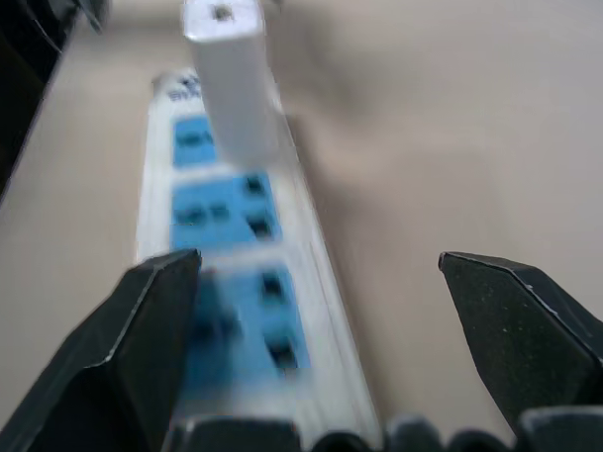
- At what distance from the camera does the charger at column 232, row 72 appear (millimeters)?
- around 117 millimeters
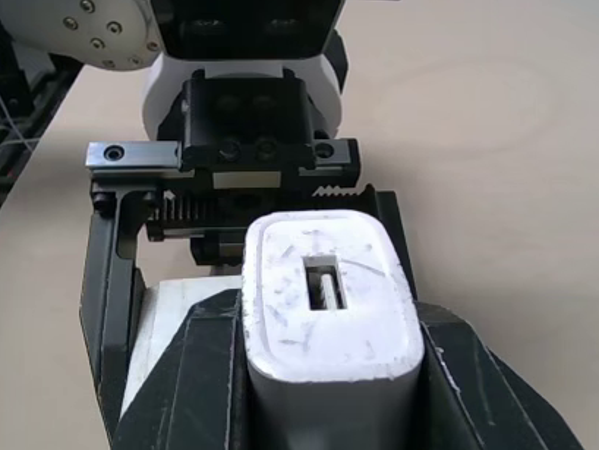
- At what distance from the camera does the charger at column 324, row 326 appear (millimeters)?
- around 74 millimeters
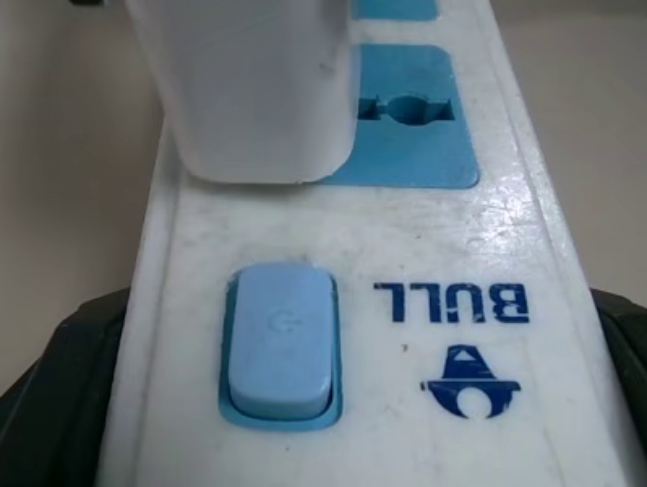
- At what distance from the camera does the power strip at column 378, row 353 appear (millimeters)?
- around 73 millimeters
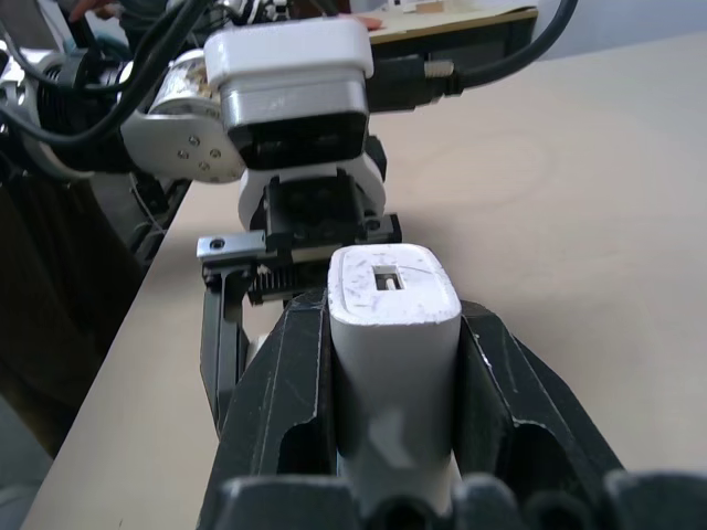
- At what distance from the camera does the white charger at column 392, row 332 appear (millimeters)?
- around 68 millimeters
